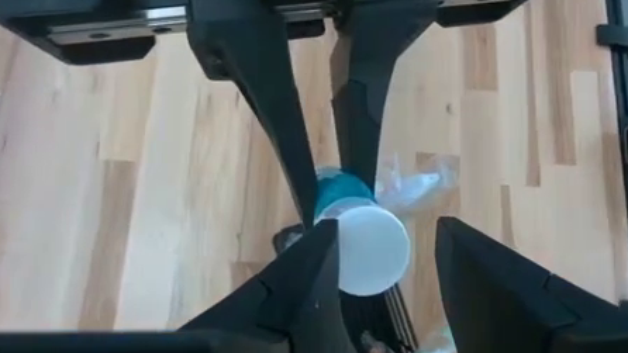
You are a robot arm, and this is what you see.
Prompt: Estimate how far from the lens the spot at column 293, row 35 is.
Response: 7.3 in

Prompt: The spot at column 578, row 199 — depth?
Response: 17.9 in

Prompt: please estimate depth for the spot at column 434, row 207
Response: 17.5 in

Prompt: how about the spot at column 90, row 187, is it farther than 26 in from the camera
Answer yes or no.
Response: no

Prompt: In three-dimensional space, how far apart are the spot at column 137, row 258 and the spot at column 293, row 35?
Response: 12.0 in

